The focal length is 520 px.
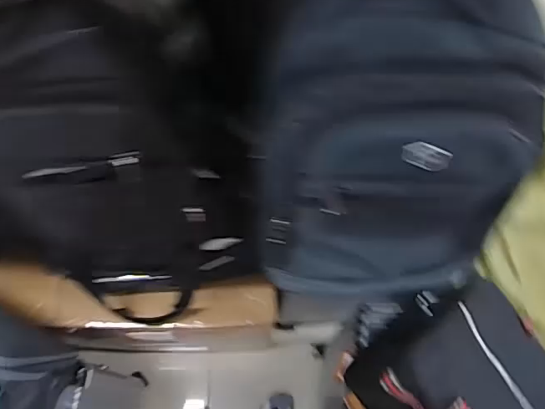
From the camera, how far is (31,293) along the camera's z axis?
102.4cm

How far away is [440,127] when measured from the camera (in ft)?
1.32

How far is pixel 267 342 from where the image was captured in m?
1.47

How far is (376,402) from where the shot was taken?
2.783ft

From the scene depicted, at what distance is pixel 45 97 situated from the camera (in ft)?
1.31

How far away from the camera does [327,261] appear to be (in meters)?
0.68

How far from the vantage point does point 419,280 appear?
0.73 meters
